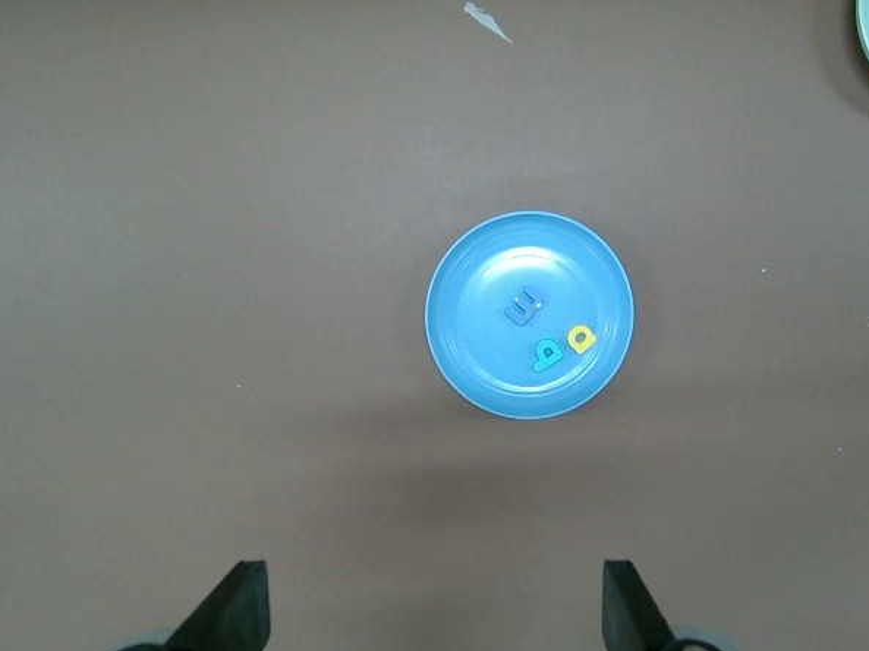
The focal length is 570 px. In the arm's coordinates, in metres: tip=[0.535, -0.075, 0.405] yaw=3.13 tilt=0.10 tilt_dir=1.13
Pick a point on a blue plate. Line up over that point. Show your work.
Blue plate: at (481, 352)
Spot straight below the gripper: (479, 348)
Offset right in the picture ≈ 0.002 m
Offset up in the picture ≈ -0.004 m
Picture right, in the arm's axes = (cos(yaw), sin(yaw)) = (cos(3.13), sin(3.13)) = (-1.000, 0.012)
Picture up, in the arm's axes = (-sin(yaw), cos(yaw)) = (-0.012, -1.000)
Move = offset right × picture right + offset up × picture up = 0.002 × (-1.000, 0.012) + (-0.004) × (-0.012, -1.000) = (-0.002, 0.004) m
New position = tip + move = (0.535, -0.075) + (-0.002, 0.004) = (0.533, -0.071) m
Distance to move = √((-0.002)² + 0.004²) = 0.004 m
Lined up already (within 0.02 m)? 0.004 < 0.02, so yes
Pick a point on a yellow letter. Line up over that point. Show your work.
Yellow letter: at (581, 339)
Spot straight below the gripper: (479, 348)
Offset right in the picture ≈ 0.099 m
Offset up in the picture ≈ 0.007 m
Picture right, in the arm's axes = (cos(yaw), sin(yaw)) = (cos(3.13), sin(3.13)) = (-1.000, 0.012)
Picture up, in the arm's axes = (-sin(yaw), cos(yaw)) = (-0.012, -1.000)
Move = offset right × picture right + offset up × picture up = 0.099 × (-1.000, 0.012) + 0.007 × (-0.012, -1.000) = (-0.099, -0.006) m
New position = tip + move = (0.535, -0.075) + (-0.099, -0.006) = (0.436, -0.081) m
Distance to move = √((-0.099)² + (-0.006)²) = 0.099 m
Lined up already (within 0.02 m)? 0.099 ≥ 0.02, so no
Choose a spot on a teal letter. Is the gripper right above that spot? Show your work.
Teal letter: at (550, 352)
Spot straight below the gripper: (479, 348)
Offset right in the picture ≈ 0.069 m
Offset up in the picture ≈ -0.005 m
Picture right, in the arm's axes = (cos(yaw), sin(yaw)) = (cos(3.13), sin(3.13)) = (-1.000, 0.012)
Picture up, in the arm's axes = (-sin(yaw), cos(yaw)) = (-0.012, -1.000)
Move = offset right × picture right + offset up × picture up = 0.069 × (-1.000, 0.012) + (-0.005) × (-0.012, -1.000) = (-0.069, 0.006) m
New position = tip + move = (0.535, -0.075) + (-0.069, 0.006) = (0.466, -0.069) m
Distance to move = √((-0.069)² + 0.006²) = 0.069 m
Lined up (within 0.02 m)? 0.069 ≥ 0.02, so no
